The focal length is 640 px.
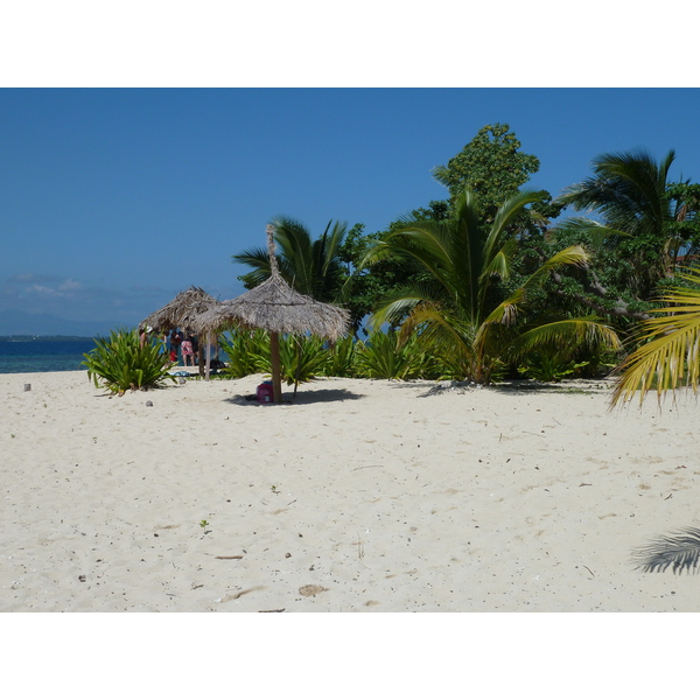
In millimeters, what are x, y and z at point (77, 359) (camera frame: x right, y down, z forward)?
(-21512, 783, 50531)

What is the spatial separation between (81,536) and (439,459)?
3446 mm

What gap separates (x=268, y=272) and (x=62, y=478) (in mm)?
17231

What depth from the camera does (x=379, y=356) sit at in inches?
550

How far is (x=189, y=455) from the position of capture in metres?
6.91

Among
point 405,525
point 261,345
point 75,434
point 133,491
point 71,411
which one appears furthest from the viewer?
point 261,345

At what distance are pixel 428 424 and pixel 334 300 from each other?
15241 mm

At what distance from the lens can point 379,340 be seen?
544 inches

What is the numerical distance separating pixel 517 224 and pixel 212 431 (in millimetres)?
8041

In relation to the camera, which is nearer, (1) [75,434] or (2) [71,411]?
(1) [75,434]

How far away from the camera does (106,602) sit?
358 cm

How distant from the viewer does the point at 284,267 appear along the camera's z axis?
22.9m

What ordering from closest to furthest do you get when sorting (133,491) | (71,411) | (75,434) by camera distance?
(133,491) < (75,434) < (71,411)

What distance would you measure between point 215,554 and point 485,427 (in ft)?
14.6

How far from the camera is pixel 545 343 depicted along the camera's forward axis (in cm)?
1247

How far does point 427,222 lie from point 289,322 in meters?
3.61

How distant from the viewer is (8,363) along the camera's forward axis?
4259 centimetres

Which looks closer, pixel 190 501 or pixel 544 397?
pixel 190 501

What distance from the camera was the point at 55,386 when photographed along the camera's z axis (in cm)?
1406

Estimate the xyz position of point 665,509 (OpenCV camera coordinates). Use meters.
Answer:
(2.39, 1.21, 4.84)

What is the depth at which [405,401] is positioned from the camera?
10.3 meters

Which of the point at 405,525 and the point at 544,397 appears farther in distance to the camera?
the point at 544,397

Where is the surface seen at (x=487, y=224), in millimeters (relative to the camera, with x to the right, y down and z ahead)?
(2703, -2473, 12617)
